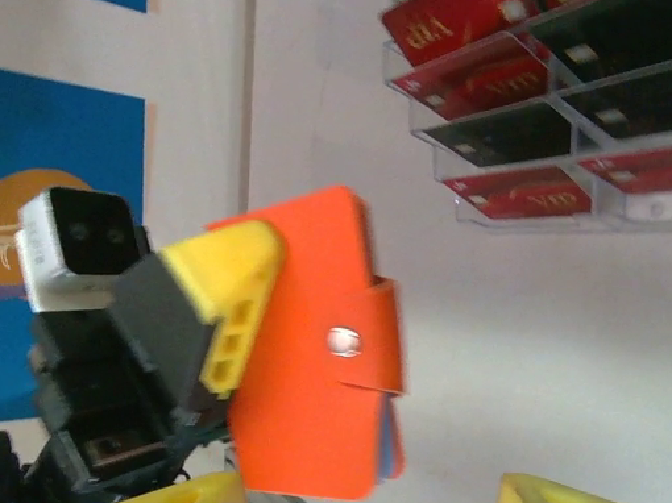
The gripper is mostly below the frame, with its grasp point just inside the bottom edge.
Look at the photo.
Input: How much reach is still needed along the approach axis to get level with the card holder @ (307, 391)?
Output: 0.079 meters
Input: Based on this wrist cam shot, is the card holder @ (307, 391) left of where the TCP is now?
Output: yep
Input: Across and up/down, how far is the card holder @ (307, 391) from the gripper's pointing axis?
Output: left 0.022 meters and down 0.033 meters
